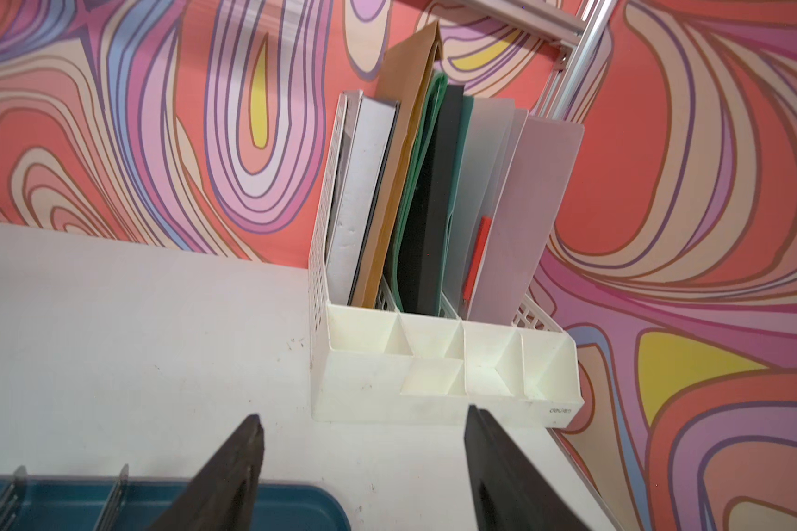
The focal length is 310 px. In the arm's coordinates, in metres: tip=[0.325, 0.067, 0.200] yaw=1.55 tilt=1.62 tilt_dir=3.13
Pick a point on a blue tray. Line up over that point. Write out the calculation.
Blue tray: at (62, 503)
Going straight down, the gripper lands: below the picture
Offset right in the picture: about -0.161 m
Offset up in the picture: about 0.061 m
Picture right, in the arm's axes = (cos(yaw), sin(yaw)) = (cos(1.55), sin(1.55)) = (0.021, 1.000)
Picture up, in the arm's axes = (-sin(yaw), cos(yaw)) = (-1.000, 0.021)
Move = offset right * picture right + offset up * picture up = -0.161 * (0.021, 1.000) + 0.061 * (-1.000, 0.021) = (-0.064, -0.160) m
New position = tip + move = (0.325, 0.067) + (-0.064, -0.160) = (0.261, -0.093) m
Length of the move = sqrt((-0.064)^2 + (-0.160)^2) = 0.172 m
Already lined up (within 0.02 m)? 0.172 >= 0.02, so no
